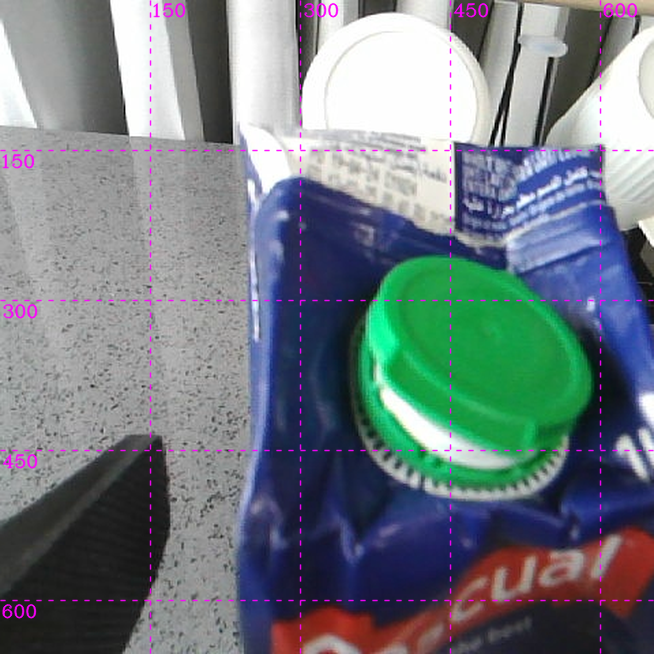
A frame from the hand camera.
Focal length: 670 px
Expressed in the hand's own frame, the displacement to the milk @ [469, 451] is 0 in right, 1 in up and 1 in back.
